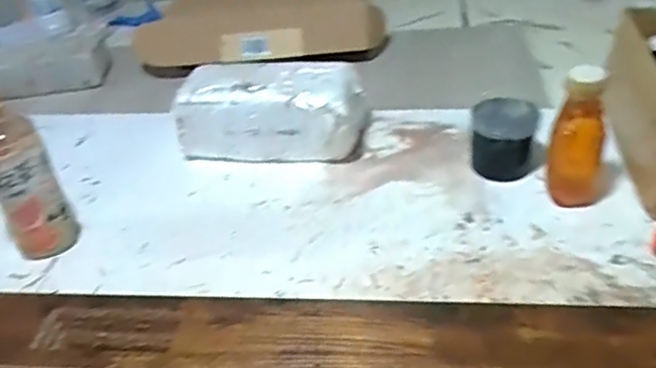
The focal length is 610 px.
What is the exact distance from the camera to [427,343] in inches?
19.55

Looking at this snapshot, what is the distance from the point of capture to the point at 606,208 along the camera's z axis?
0.703 meters

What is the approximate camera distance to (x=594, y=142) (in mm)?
671

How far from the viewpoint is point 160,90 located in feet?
3.711

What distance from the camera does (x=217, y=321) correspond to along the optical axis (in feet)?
1.750

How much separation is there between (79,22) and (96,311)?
1028mm

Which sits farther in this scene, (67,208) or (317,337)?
(67,208)

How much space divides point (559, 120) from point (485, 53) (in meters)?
0.525

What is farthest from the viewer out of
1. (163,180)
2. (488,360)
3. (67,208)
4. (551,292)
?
(163,180)

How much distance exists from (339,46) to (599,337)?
700 millimetres

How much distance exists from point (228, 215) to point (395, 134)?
0.898 feet

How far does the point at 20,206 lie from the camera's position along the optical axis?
0.687 meters

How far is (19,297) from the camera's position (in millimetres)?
596

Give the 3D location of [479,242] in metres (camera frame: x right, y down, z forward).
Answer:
(0.169, 0.065, 0.680)

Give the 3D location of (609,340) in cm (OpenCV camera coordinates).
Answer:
(22.2, 12.4, 48.1)

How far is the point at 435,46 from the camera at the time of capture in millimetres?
1152

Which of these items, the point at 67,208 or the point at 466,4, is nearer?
the point at 67,208

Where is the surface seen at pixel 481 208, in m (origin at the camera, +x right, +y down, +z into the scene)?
(0.182, 0.030, 0.723)

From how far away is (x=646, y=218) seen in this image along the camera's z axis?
68.2 cm

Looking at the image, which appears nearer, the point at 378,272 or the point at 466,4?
the point at 378,272

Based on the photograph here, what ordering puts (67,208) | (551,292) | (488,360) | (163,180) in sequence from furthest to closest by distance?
(163,180), (67,208), (551,292), (488,360)

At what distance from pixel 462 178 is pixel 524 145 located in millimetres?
87

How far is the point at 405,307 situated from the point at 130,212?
1.459 ft
